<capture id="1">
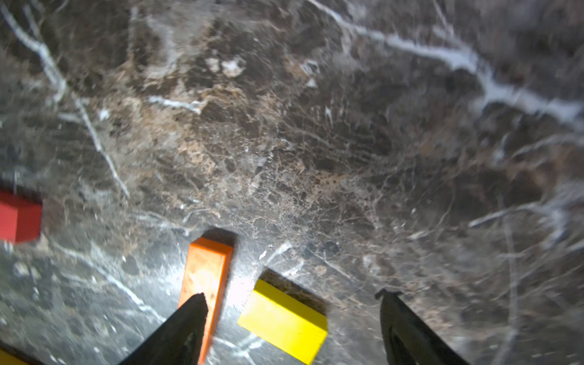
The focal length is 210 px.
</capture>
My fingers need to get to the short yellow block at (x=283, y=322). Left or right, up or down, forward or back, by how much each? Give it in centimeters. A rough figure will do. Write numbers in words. Left: one centimetre, down: six centimetres and forward: three centimetres.
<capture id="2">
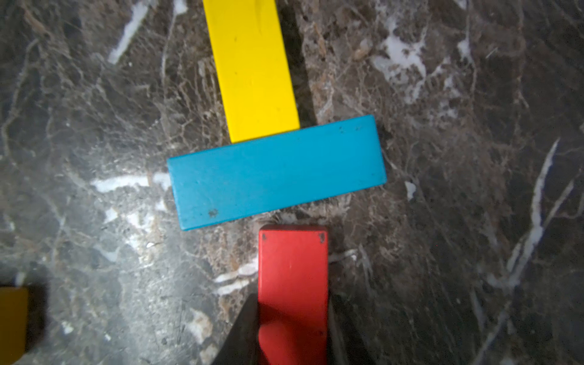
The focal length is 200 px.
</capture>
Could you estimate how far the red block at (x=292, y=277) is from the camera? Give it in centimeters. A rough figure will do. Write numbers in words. Eight centimetres.
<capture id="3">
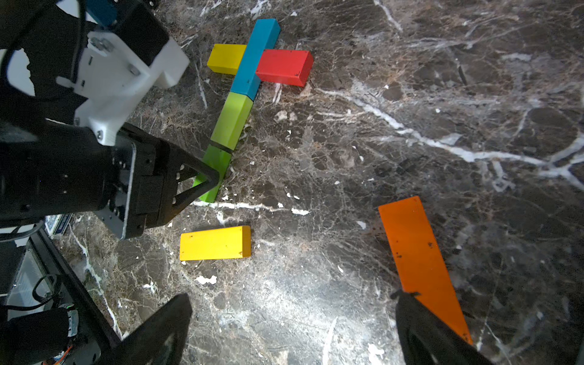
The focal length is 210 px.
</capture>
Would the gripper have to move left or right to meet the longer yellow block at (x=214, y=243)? Left.
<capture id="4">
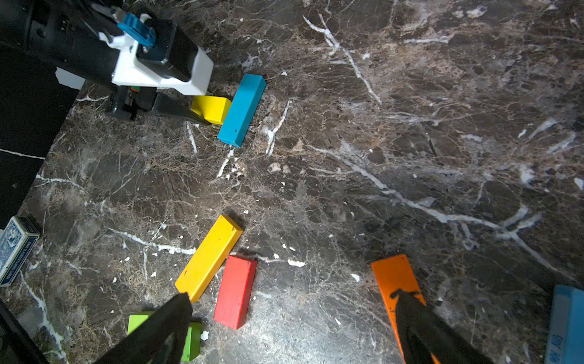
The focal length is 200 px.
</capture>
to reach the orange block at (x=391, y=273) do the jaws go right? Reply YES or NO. YES.
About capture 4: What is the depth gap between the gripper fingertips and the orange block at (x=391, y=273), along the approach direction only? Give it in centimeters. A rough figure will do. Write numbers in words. Six centimetres.
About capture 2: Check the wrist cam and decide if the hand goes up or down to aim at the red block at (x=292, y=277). Up.
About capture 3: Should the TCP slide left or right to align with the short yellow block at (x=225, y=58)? Left.
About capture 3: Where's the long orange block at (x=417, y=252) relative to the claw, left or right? Right.
